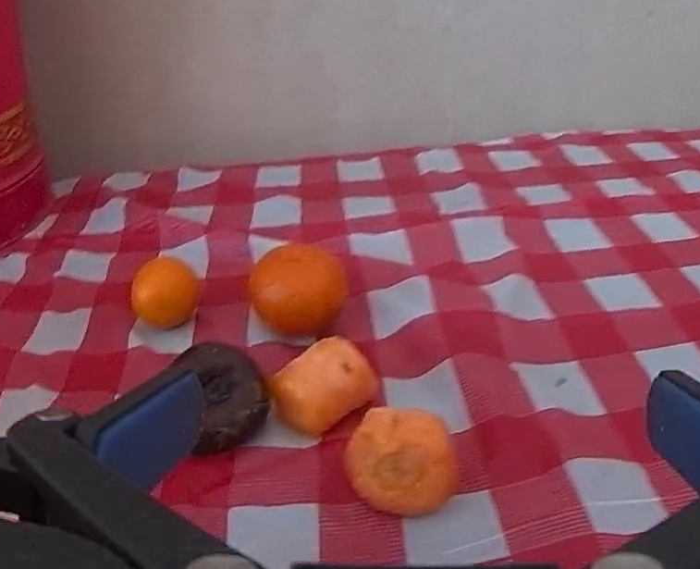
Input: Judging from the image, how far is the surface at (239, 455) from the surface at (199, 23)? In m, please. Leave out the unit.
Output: 0.342
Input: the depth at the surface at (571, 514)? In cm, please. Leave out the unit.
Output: 19.5
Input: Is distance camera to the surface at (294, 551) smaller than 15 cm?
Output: no
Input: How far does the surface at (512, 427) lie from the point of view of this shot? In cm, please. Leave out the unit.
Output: 23.9
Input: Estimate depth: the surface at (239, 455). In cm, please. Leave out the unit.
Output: 23.9
